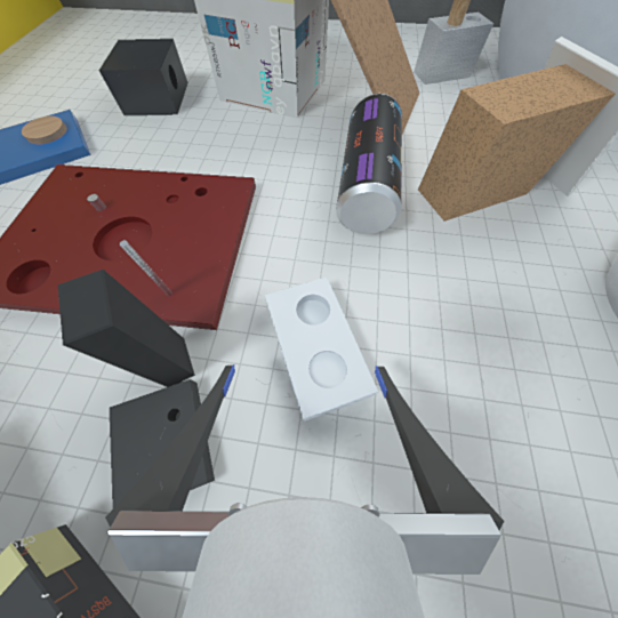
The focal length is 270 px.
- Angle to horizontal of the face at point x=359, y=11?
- 50°
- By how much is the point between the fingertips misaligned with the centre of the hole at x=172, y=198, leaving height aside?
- 21 cm
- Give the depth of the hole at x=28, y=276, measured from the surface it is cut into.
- 1 cm
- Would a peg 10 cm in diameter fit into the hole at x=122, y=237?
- No
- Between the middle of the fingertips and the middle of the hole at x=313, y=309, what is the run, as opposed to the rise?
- 5 cm
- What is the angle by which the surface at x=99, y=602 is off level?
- 90°
